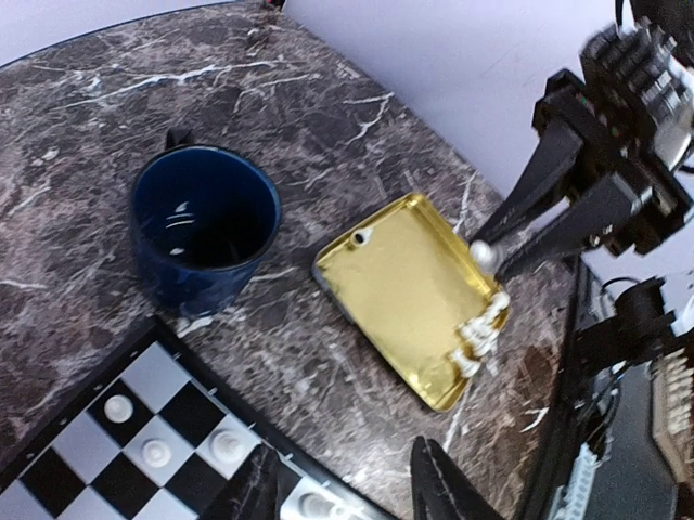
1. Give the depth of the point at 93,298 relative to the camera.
21.9 cm
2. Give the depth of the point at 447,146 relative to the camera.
52.1 cm
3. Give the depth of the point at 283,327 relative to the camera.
27.5 cm
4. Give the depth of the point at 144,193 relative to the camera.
19.6 cm
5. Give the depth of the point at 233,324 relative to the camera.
25.8 cm
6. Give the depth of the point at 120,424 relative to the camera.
17.8 cm
